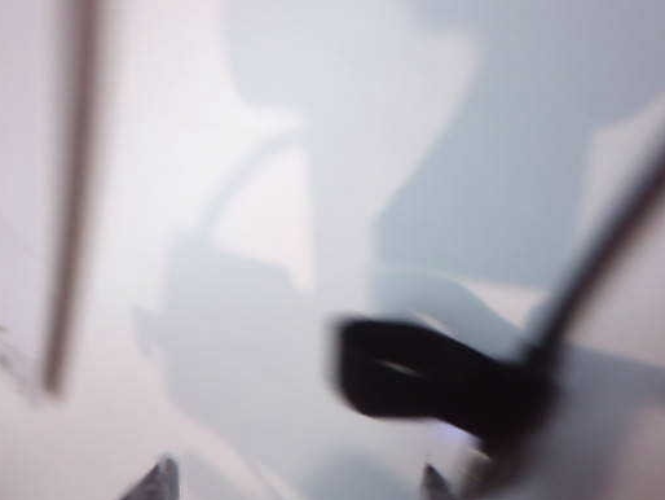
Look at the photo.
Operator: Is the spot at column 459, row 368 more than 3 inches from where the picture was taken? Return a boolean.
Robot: true
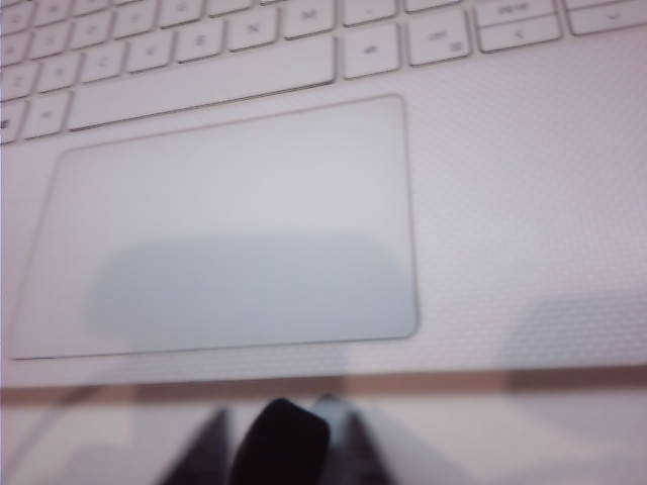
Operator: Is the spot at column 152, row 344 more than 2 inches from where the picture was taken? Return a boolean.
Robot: true
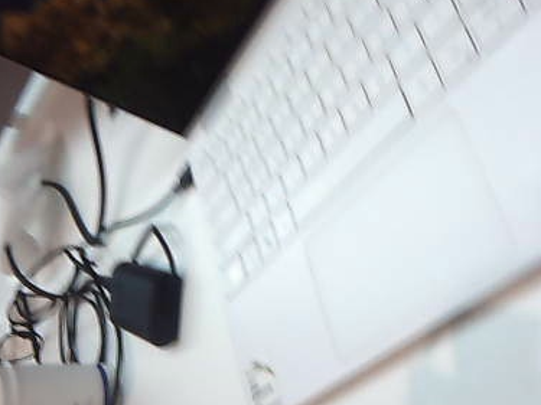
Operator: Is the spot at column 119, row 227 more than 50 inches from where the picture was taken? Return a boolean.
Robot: false
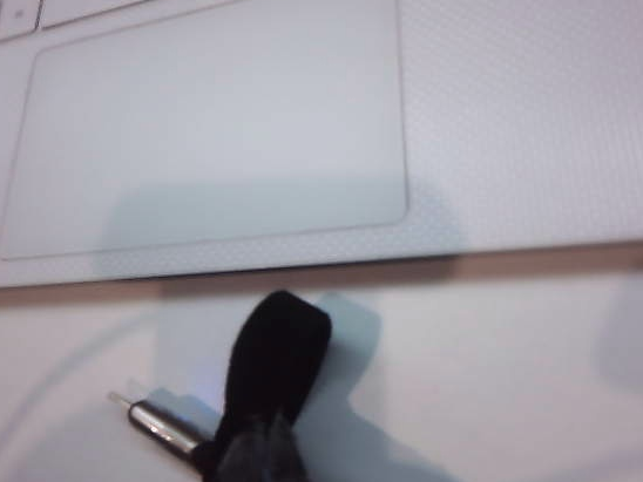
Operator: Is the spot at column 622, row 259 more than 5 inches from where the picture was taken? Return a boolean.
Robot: false
